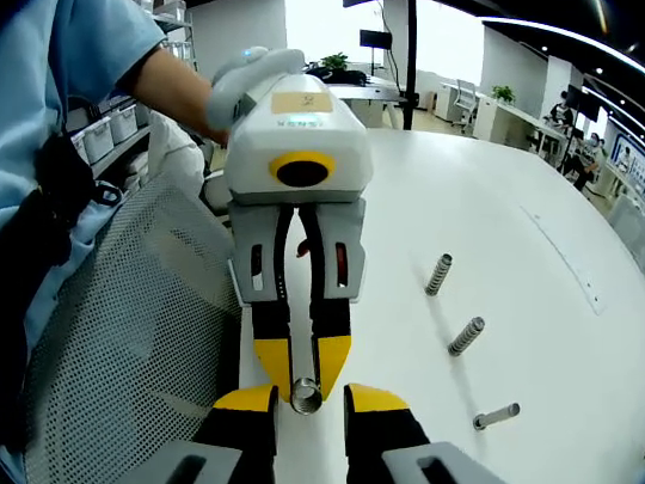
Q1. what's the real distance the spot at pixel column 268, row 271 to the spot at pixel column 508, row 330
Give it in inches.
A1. about 11.3 inches

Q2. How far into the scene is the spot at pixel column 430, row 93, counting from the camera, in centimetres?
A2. about 387.4 centimetres

